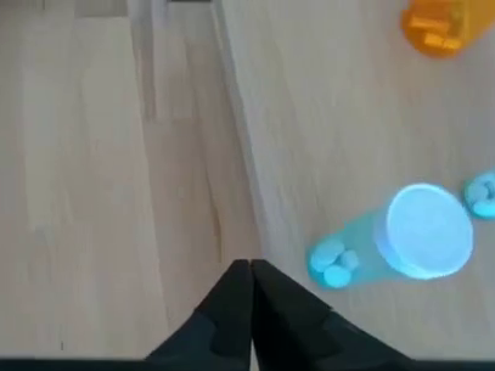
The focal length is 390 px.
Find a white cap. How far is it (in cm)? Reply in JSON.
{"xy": [422, 224], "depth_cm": 11.0}
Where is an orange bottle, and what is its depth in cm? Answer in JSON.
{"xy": [444, 23], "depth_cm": 19.9}
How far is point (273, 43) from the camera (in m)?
0.19
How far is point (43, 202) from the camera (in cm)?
30.1
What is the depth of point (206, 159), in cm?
33.2
